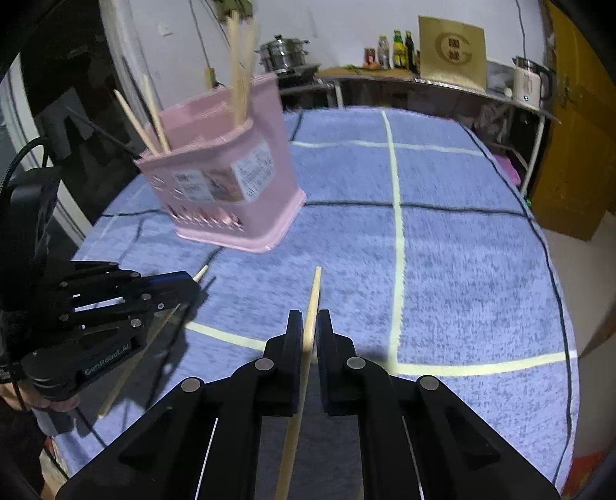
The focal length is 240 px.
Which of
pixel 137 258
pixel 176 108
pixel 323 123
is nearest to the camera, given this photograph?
pixel 176 108

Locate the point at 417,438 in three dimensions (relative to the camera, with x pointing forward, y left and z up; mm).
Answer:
(50, -34, -55)

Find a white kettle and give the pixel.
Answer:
[529,82]

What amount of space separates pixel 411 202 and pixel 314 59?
1.446 meters

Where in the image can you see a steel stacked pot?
(283, 52)

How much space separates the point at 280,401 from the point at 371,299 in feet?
0.376

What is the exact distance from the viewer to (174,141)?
8.07 inches

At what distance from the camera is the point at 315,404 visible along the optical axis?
0.124m

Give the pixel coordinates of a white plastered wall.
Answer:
[346,27]

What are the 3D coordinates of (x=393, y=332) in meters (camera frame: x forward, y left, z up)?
(0.144, -0.057, -0.049)

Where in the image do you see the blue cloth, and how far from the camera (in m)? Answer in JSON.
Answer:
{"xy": [462, 269], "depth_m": 0.159}

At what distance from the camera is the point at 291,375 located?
7.3cm

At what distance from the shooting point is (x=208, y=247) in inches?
9.03

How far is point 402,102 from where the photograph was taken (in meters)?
1.037

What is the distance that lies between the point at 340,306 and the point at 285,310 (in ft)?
0.131

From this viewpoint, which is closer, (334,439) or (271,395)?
(271,395)

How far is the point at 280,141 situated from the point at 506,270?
227 mm

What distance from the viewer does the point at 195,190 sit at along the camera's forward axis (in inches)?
7.23

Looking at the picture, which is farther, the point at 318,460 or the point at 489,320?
the point at 489,320

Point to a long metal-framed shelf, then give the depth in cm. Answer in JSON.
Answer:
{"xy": [442, 87], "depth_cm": 66.1}

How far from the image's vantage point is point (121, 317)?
0.107m

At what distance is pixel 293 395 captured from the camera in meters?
0.065
